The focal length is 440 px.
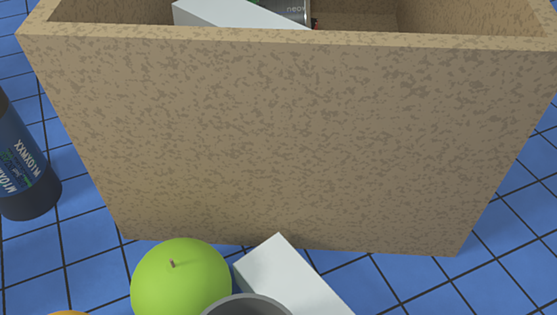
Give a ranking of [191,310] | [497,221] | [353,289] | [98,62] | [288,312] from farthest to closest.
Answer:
[497,221]
[353,289]
[191,310]
[288,312]
[98,62]

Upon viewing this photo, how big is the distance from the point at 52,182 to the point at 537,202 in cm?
47.0

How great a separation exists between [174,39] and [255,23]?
0.505 feet

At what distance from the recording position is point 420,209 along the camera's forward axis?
34.2 centimetres

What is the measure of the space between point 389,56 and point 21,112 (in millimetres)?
459

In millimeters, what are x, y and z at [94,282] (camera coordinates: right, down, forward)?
(-158, 108, 381)

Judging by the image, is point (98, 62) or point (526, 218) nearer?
point (98, 62)

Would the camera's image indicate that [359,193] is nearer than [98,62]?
No

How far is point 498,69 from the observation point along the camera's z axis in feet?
0.782

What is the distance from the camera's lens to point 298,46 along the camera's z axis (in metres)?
0.236

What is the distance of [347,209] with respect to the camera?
13.71 inches

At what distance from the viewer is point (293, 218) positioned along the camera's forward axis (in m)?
0.363

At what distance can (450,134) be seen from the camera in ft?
0.912

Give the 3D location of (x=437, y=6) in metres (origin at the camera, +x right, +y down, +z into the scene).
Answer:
(0.157, -0.150, 0.439)

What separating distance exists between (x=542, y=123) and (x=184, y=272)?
1.407 ft

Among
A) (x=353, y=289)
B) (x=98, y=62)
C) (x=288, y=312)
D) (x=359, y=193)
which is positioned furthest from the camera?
(x=353, y=289)

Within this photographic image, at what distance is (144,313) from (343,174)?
170mm

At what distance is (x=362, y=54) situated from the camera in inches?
9.32

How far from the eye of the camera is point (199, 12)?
1.269ft

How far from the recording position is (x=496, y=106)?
0.846ft

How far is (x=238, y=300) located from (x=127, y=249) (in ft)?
0.537

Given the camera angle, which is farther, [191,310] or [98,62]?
[191,310]

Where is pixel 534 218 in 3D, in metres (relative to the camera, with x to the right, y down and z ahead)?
(0.243, 0.058, 0.420)
